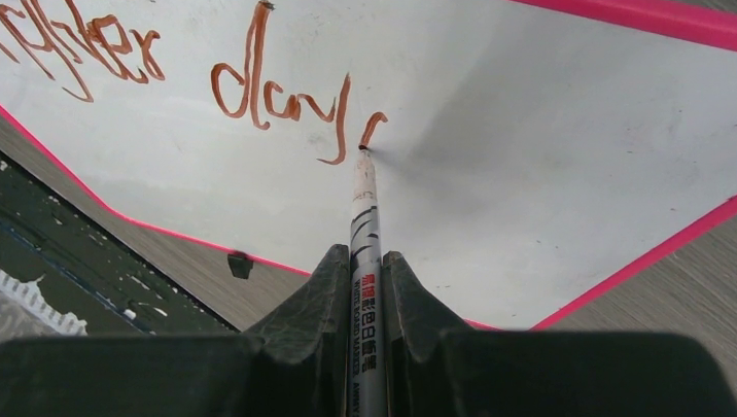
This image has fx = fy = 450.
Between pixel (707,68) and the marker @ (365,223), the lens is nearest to pixel (707,68).
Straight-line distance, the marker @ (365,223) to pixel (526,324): 20.7 centimeters.
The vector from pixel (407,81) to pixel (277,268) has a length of 27.9 centimeters.
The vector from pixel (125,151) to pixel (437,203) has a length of 17.9 centimeters.
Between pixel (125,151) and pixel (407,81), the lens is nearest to pixel (407,81).
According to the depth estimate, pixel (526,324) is 30.6 centimeters from the camera.
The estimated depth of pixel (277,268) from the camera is 38.7 centimeters.
